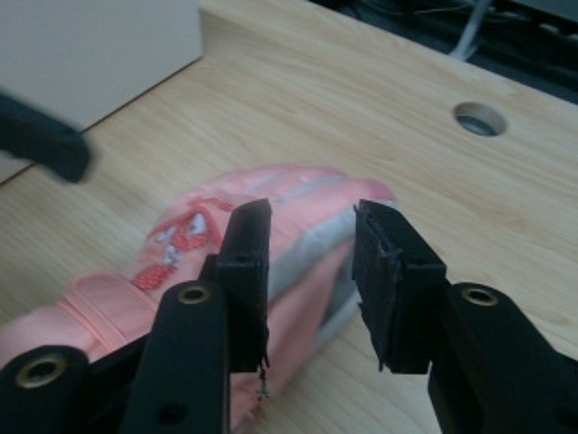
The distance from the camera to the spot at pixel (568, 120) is 382 millimetres.
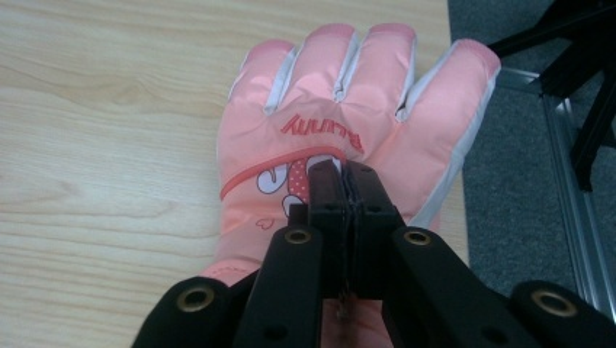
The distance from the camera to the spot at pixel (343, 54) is 160 millimetres.
